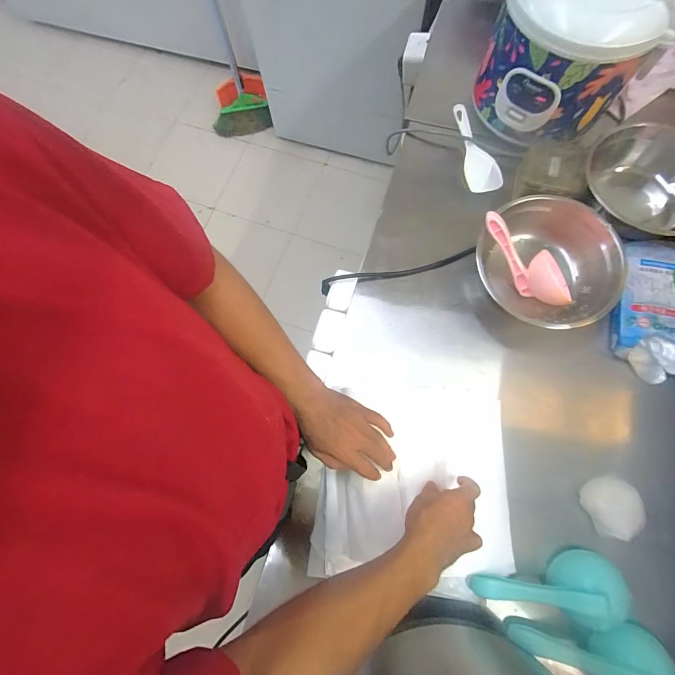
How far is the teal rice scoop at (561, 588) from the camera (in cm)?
49.0
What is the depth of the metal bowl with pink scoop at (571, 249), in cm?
60.3
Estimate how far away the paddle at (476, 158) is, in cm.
70.8
